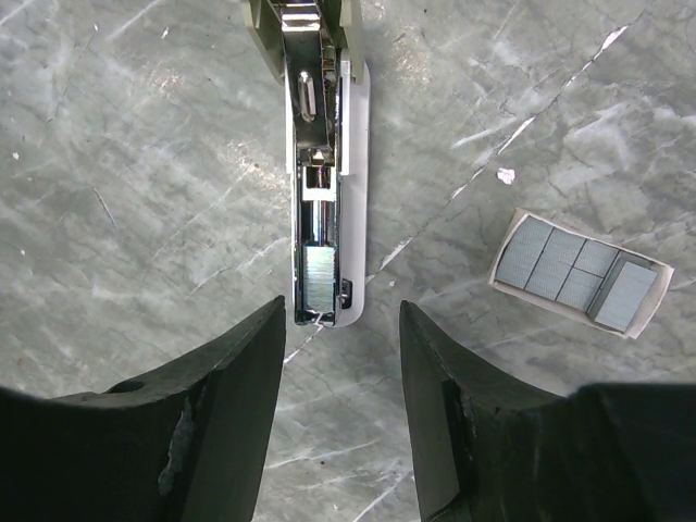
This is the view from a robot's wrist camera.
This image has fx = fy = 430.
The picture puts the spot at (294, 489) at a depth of 211 millimeters.
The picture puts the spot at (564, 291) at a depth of 162 millimeters.
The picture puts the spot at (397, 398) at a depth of 191 millimeters.
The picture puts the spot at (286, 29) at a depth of 114 millimeters.
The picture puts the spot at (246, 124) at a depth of 170 millimeters.
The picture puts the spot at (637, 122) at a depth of 151 millimeters.
